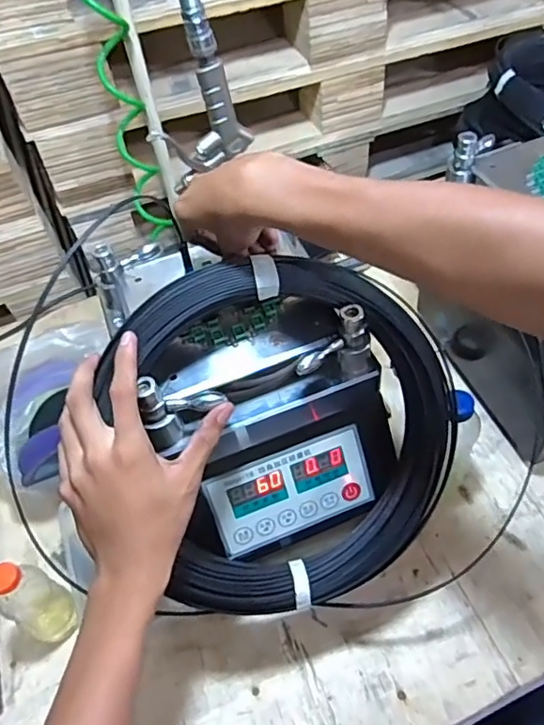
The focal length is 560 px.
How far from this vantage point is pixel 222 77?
1.773ft

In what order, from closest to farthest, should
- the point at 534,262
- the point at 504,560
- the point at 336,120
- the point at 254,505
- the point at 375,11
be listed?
the point at 534,262 < the point at 254,505 < the point at 504,560 < the point at 375,11 < the point at 336,120

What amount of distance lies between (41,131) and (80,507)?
63.4cm

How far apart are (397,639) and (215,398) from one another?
1.098ft

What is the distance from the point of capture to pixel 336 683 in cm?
55.4

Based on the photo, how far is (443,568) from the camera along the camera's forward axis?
0.61 meters

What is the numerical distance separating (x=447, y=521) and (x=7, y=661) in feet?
1.64

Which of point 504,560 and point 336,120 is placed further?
point 336,120

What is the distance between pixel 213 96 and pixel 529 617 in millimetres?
615

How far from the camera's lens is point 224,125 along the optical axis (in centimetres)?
56.8

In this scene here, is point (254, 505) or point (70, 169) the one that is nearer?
point (254, 505)

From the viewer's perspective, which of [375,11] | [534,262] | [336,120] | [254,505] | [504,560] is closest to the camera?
[534,262]

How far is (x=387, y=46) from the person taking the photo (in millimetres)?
963

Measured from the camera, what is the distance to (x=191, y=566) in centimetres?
48.8

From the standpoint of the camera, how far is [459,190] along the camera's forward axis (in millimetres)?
309

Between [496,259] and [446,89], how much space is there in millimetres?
890

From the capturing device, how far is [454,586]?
595mm

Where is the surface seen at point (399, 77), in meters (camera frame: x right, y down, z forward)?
(0.269, -0.596, 1.176)

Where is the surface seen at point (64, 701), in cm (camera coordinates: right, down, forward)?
(-13.0, 21.4, 35.9)

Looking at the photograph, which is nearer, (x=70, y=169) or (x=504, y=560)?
(x=504, y=560)

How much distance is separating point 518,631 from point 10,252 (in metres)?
0.93

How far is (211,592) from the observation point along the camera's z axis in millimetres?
484

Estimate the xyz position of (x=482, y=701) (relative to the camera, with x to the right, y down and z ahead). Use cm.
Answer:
(20.4, 32.8, 52.7)
